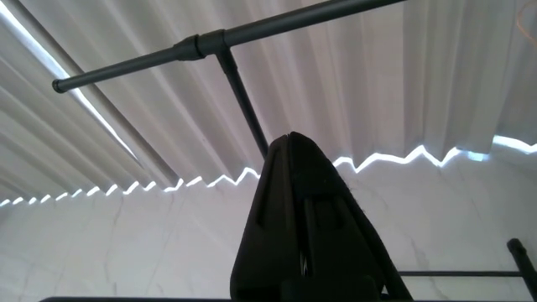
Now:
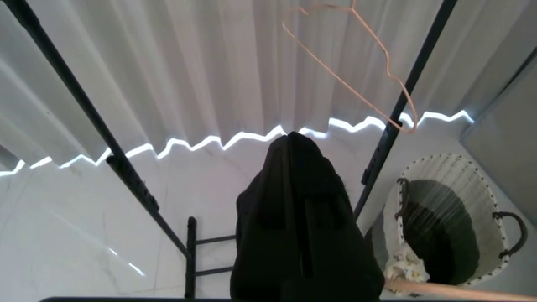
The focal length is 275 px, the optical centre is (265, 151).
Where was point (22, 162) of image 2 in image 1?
[181, 180]
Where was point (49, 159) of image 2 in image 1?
[200, 179]
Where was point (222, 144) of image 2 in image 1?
[355, 166]
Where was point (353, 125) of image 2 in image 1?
[531, 144]
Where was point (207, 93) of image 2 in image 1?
[343, 115]
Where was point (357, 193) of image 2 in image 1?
out of view
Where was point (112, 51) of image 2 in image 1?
[258, 82]
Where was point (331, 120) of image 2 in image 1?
[496, 138]
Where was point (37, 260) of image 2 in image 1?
[192, 267]
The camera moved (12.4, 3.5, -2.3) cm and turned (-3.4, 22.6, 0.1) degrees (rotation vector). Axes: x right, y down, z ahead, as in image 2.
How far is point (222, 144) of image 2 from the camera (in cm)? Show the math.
Match in image 1: (355, 166)
Lens distortion: small
Without the rotation = (355, 166) rotated by (3.4, -22.6, -0.1) degrees = (243, 149)
Parallax in x = 243 - 222 = 21 px
Pixels from centre = 243 - 265 = -22 px
Depth = (focal length * move right - pixels from centre * move ahead) / parallax = (275 * 12.4 - (-22) * (-2.3)) / 21 = (3410 - 50.6) / 21 = 3359.4 / 21 = 160.0 cm
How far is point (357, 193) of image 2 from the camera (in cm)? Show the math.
Match in image 1: out of view, so can't triangulate
Depth by eye ≈ 142.6 cm
